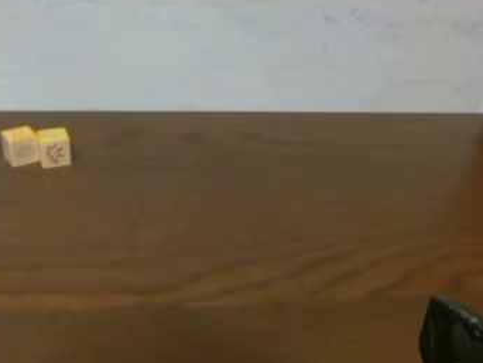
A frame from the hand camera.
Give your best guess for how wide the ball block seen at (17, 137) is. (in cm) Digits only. 3.4
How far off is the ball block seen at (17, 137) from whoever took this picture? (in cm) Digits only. 46.0
